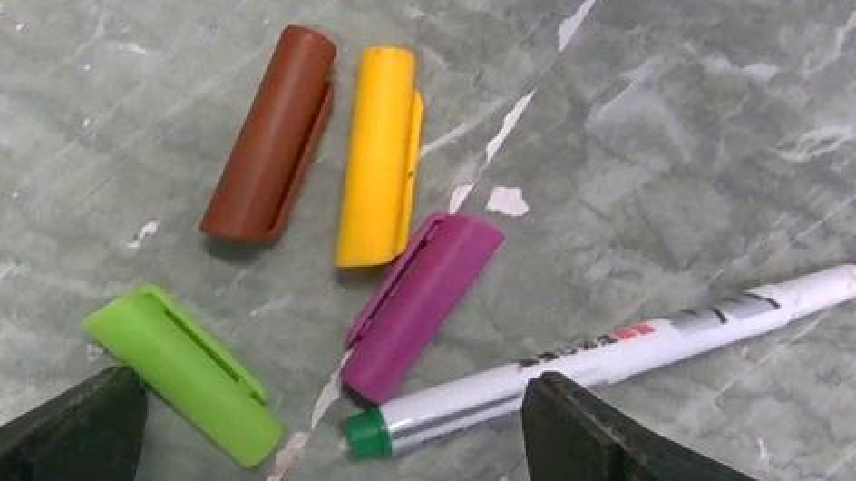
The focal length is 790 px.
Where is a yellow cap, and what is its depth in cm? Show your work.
Pixel: (389, 104)
Opposite edges: (370, 265), (395, 47)
Size in pixels = sqrt((395 - 370)^2 + (265 - 47)^2) = 219 px
Physical size: about 4.1 cm
Distance = focal length * physical size / size in pixels = 790 * 4.1 / 219 = 14.8 cm
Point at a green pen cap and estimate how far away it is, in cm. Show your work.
Pixel: (142, 327)
Opposite edges: (113, 302), (277, 442)
Size in pixels = sqrt((277 - 113)^2 + (442 - 302)^2) = 216 px
Physical size: about 4.2 cm
Distance = focal length * physical size / size in pixels = 790 * 4.2 / 216 = 15.4 cm
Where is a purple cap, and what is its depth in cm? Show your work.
Pixel: (441, 264)
Opposite edges: (350, 389), (473, 218)
Size in pixels = sqrt((473 - 350)^2 + (389 - 218)^2) = 211 px
Physical size: about 4.1 cm
Distance = focal length * physical size / size in pixels = 790 * 4.1 / 211 = 15.4 cm
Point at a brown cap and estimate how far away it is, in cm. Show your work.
Pixel: (271, 155)
Opposite edges: (236, 240), (323, 35)
Size in pixels = sqrt((323 - 236)^2 + (240 - 35)^2) = 223 px
Physical size: about 4.1 cm
Distance = focal length * physical size / size in pixels = 790 * 4.1 / 223 = 14.5 cm
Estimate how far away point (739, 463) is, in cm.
18.2
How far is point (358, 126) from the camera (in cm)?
15.0
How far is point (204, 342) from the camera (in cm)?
15.2
